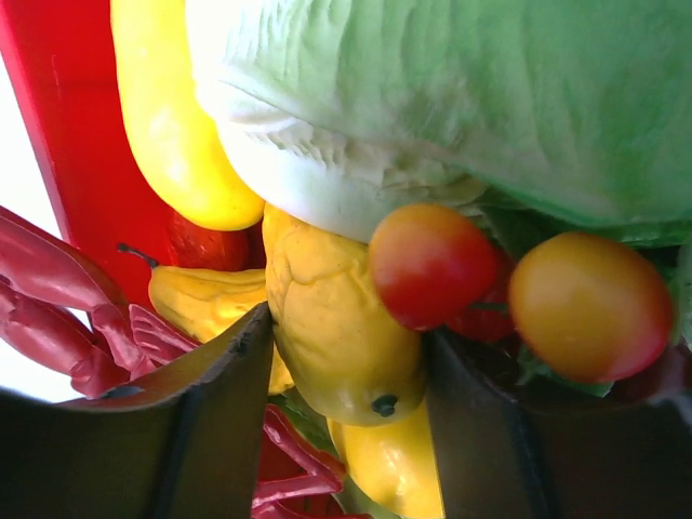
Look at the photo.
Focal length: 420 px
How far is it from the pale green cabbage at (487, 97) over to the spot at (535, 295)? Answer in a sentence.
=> The straight-line distance between the pale green cabbage at (487, 97) and the spot at (535, 295) is 3.5 centimetres.
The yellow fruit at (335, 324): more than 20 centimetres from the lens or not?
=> no
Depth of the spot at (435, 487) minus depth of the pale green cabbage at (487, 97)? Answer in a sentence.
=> The distance from the camera to the spot at (435, 487) minus the distance to the pale green cabbage at (487, 97) comes out to 7.1 centimetres.
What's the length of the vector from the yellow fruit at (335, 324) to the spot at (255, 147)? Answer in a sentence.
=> Between the yellow fruit at (335, 324) and the spot at (255, 147), the distance is 5.6 centimetres.
